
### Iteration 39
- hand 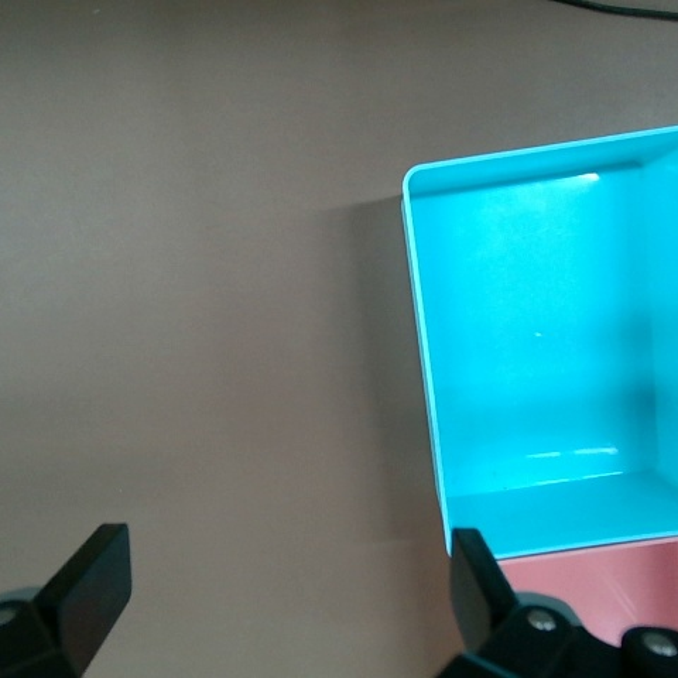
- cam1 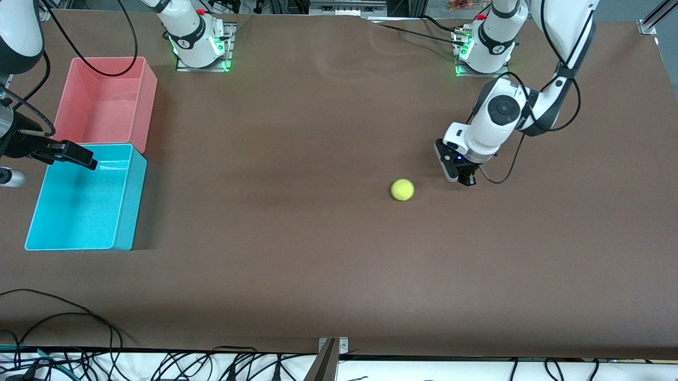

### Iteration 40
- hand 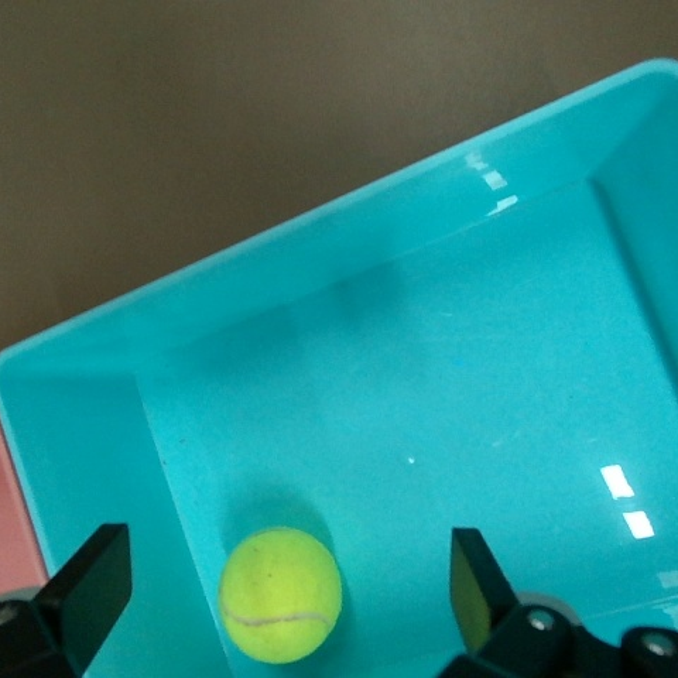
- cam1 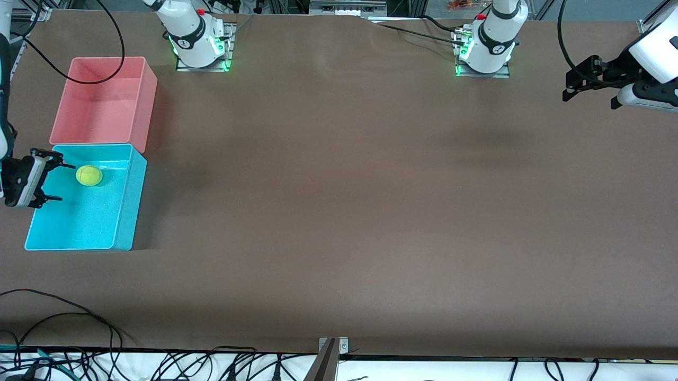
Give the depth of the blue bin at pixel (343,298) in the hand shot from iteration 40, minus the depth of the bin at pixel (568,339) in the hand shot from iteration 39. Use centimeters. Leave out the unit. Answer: -20.9
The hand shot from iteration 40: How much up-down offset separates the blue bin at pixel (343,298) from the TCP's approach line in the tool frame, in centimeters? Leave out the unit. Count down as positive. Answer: -6.6
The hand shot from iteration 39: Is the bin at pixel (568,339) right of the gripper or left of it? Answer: right
